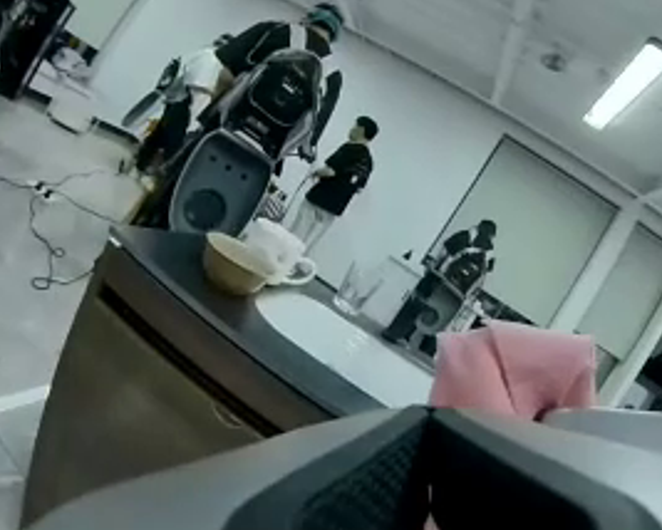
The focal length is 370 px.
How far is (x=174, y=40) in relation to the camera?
14.046 feet

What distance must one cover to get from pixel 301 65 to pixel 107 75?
3938 mm

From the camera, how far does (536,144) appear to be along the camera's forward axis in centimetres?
358.9

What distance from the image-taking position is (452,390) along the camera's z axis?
0.633ft

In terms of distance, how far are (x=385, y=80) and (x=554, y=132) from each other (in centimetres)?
204.1

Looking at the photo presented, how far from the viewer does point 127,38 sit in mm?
3814

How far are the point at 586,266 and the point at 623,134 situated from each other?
1506 millimetres

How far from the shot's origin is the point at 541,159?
142.26 inches

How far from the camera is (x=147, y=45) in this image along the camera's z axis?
405.8cm

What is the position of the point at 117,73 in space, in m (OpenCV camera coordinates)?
(-2.640, -2.193, 4.022)

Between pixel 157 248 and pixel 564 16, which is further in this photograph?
pixel 564 16

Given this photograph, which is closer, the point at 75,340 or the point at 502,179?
the point at 75,340

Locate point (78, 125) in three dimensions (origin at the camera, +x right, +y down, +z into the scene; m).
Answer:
(-2.686, -1.366, 3.540)

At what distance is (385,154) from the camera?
4.08 m

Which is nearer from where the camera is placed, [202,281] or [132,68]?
[202,281]

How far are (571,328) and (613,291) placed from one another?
2.190ft

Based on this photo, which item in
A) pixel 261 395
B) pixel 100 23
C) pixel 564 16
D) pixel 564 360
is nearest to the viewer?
pixel 564 360

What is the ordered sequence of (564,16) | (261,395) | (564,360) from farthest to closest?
1. (564,16)
2. (261,395)
3. (564,360)

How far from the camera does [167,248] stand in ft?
1.87

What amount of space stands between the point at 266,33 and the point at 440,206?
9.691 ft

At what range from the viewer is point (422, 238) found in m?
3.99

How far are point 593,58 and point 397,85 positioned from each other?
7.673ft

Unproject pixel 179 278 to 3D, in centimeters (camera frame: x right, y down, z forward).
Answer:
(-20.4, 2.0, 50.8)
